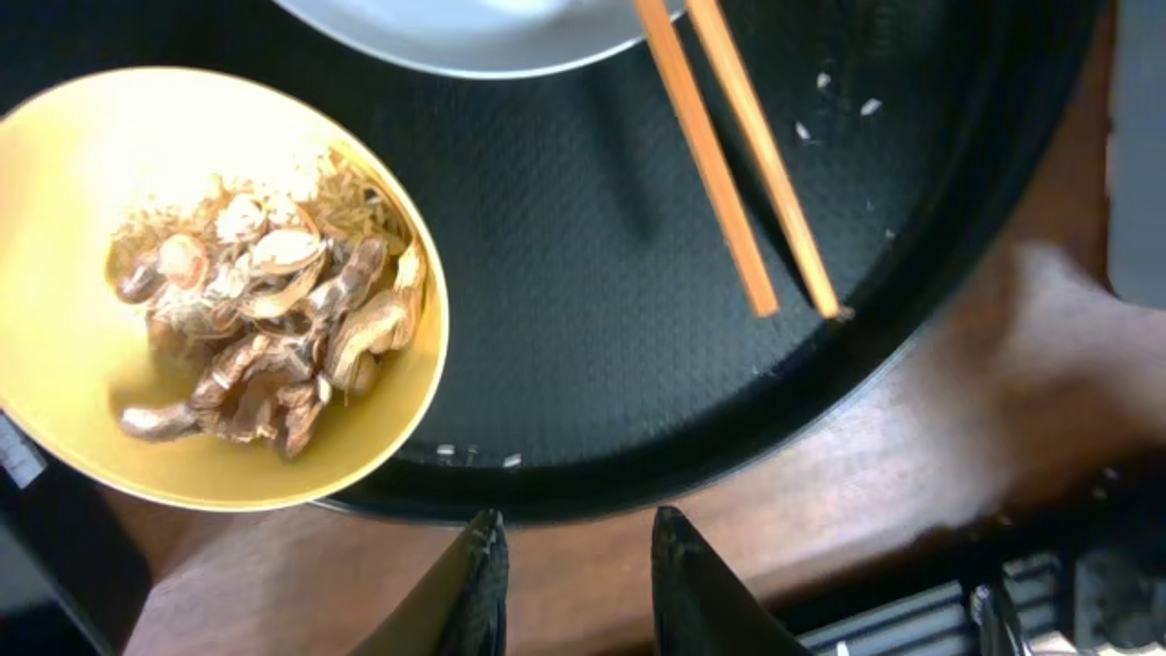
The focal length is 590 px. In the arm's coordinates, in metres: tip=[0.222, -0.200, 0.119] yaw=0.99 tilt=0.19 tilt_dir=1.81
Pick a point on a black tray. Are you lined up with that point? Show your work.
Black tray: at (622, 381)
Where the gripper would land: (534, 312)
Gap right in the image: about 0.034 m
Gap up in the image: about -0.029 m
Image right, in the arm's axes = (cos(yaw), sin(yaw)) = (cos(0.99), sin(0.99)) = (0.549, 0.836)
Image up, in the arm's axes = (-sin(yaw), cos(yaw)) = (-0.836, 0.549)
Move = gap right * image right + gap up * image up = 0.034 * (0.549, 0.836) + (-0.029) * (-0.836, 0.549) = (0.043, 0.013) m
Goal = tip + move = (0.222, -0.200) + (0.043, 0.013) = (0.265, -0.187) m
Distance to move = sqrt(0.043^2 + 0.013^2) = 0.045 m
Lined up (within 0.02 m)? 0.045 >= 0.02, so no
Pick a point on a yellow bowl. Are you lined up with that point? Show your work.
Yellow bowl: at (132, 126)
Where the gripper would land: (534, 312)
Gap right in the image: about -0.100 m
Gap up in the image: about 0.063 m
Image right, in the arm's axes = (cos(yaw), sin(yaw)) = (cos(0.99), sin(0.99)) = (0.549, 0.836)
Image up, in the arm's axes = (-sin(yaw), cos(yaw)) = (-0.836, 0.549)
Move = gap right * image right + gap up * image up = -0.100 * (0.549, 0.836) + 0.063 * (-0.836, 0.549) = (-0.108, -0.049) m
Goal = tip + move = (0.222, -0.200) + (-0.108, -0.049) = (0.114, -0.249) m
Distance to move = sqrt((-0.108)^2 + (-0.049)^2) = 0.119 m
Lined up (within 0.02 m)? 0.119 >= 0.02, so no
